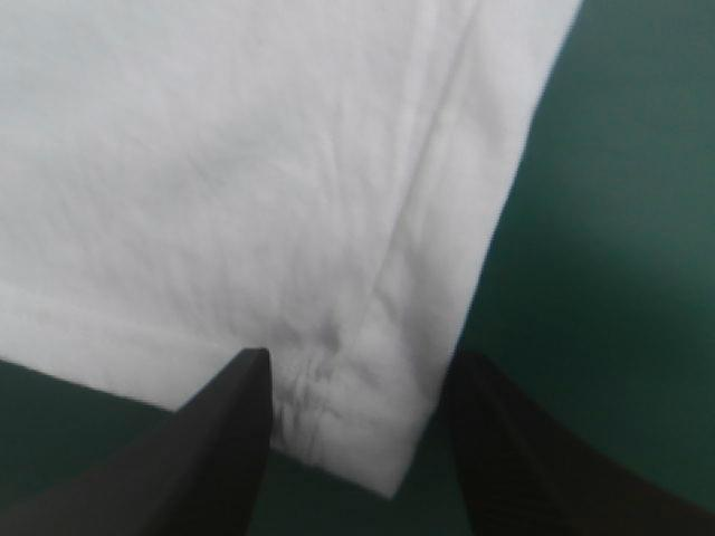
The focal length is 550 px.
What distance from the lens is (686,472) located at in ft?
0.381

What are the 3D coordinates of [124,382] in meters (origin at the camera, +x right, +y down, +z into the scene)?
(-0.057, 0.035, 0.137)

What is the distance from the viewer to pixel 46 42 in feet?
0.384

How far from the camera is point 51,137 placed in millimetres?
123

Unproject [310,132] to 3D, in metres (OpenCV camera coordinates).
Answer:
(-0.009, -0.022, 0.112)

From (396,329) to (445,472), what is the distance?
0.038m

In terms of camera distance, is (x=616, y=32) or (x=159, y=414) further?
(x=159, y=414)

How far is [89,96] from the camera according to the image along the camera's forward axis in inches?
4.66

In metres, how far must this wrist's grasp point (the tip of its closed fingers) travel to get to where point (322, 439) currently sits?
0.015

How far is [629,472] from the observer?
0.246 ft

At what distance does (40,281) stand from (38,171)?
1.08 inches

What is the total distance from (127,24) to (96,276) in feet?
0.188

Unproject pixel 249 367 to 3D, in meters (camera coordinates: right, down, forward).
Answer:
(-0.020, 0.024, 0.105)

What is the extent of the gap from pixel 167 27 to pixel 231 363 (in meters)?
0.068

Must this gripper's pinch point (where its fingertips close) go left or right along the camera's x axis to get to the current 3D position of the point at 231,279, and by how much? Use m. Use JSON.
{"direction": "left", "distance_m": 0.029}

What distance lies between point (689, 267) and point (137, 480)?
0.100 metres

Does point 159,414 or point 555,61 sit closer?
point 555,61

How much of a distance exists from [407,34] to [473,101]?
0.69 inches

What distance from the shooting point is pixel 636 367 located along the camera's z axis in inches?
4.42

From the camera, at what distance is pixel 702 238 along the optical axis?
10.3cm

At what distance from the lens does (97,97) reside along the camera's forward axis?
11.8 cm

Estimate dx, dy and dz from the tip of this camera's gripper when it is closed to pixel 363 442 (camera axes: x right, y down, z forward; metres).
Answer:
(0.000, 0.013, 0.001)

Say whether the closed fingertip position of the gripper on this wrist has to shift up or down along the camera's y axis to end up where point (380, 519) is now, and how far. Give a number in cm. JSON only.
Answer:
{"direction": "down", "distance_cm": 3.5}

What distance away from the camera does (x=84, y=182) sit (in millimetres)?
125
